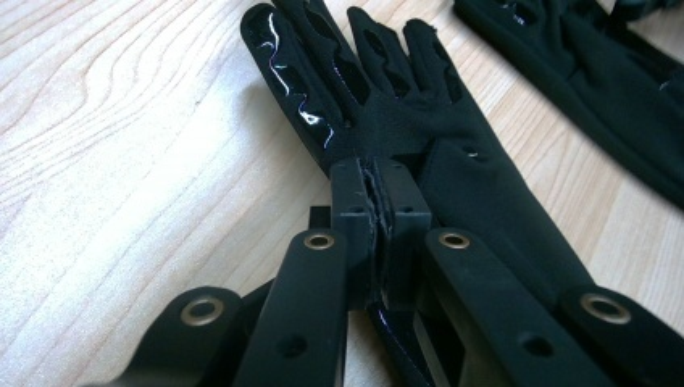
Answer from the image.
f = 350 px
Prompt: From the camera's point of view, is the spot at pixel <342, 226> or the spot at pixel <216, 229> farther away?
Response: spot at pixel <216, 229>

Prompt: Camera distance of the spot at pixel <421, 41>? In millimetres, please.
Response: 166

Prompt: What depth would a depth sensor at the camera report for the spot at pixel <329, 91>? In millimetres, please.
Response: 126

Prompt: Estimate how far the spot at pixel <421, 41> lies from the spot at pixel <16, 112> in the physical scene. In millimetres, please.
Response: 161

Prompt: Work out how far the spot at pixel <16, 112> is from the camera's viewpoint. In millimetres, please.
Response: 114

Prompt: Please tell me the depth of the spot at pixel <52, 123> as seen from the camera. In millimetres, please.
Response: 116

